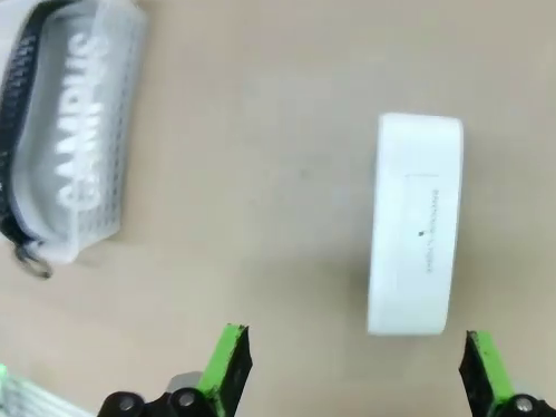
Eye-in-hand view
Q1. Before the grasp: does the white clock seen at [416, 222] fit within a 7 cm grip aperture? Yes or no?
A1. Yes.

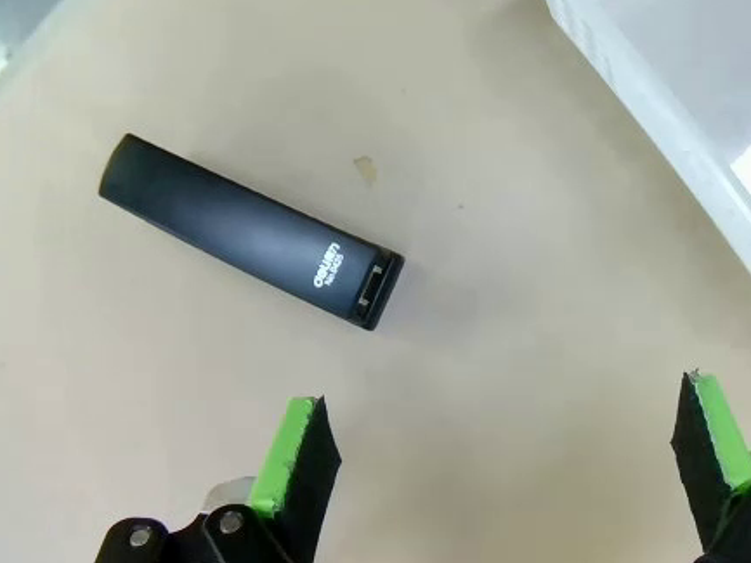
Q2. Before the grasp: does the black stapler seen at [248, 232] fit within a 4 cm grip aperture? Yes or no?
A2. Yes.

